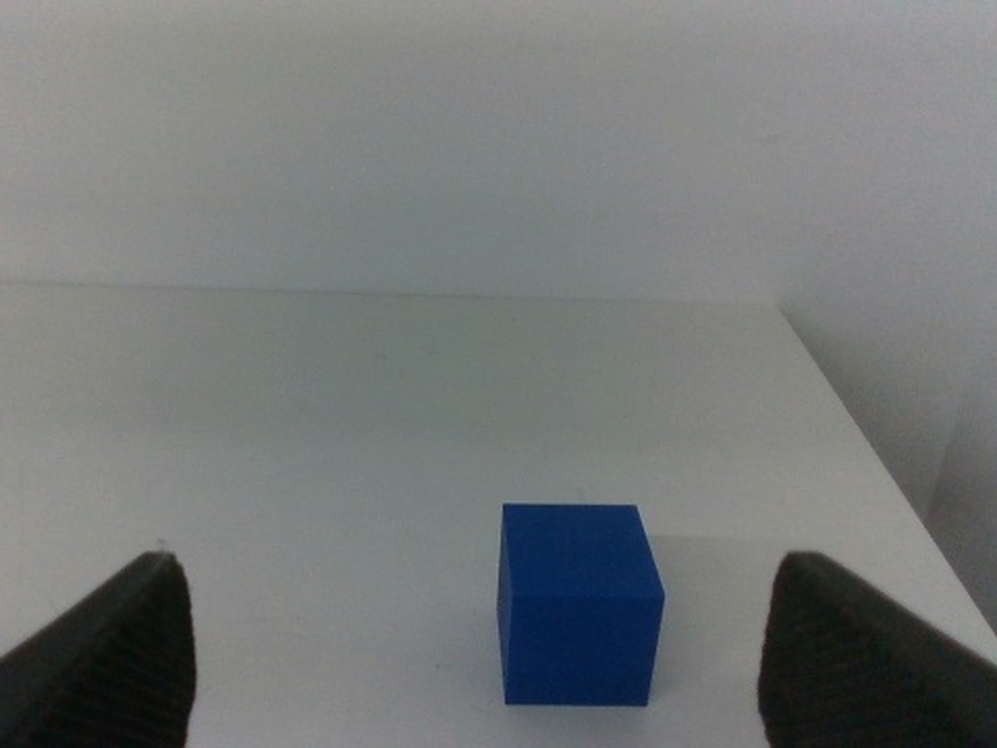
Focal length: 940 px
Question: Approach-axis distance from fingertips to the blue cube located at (578, 601), please.
Answer: 16 centimeters

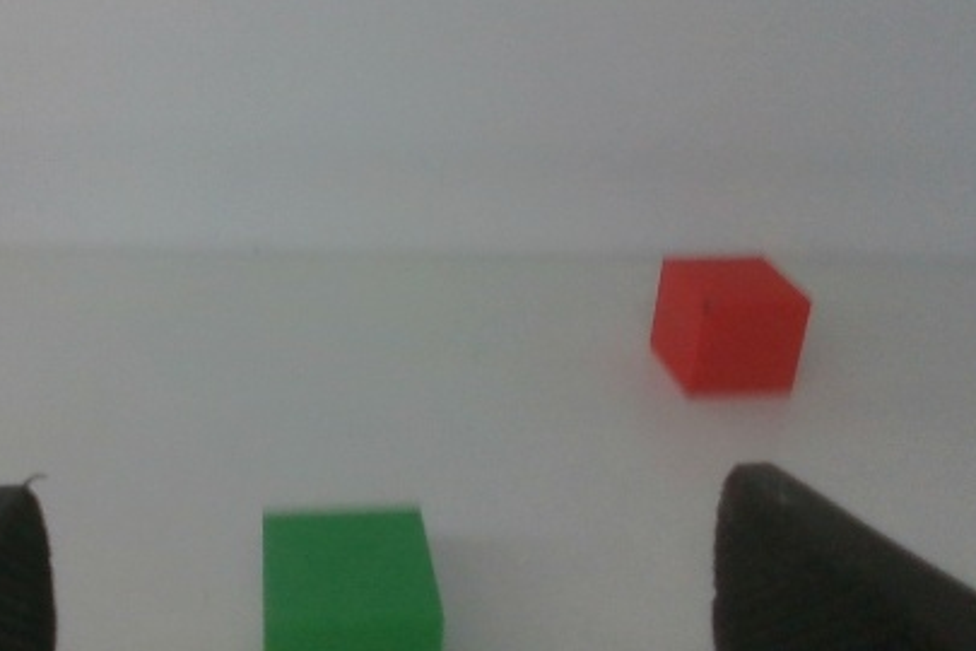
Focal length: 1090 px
Question: Approach-axis distance from fingertips to the green cube located at (350, 603), please.
Answer: 15 centimeters

